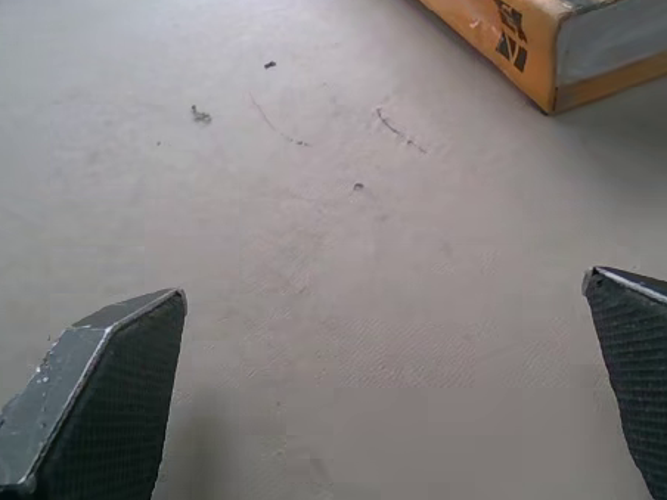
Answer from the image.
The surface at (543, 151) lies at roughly 141 mm from the camera.
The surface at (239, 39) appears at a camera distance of 194 mm.
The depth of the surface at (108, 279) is 133 mm.
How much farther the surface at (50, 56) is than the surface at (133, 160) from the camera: 44 mm.
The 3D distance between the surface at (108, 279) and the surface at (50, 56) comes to 113 mm.
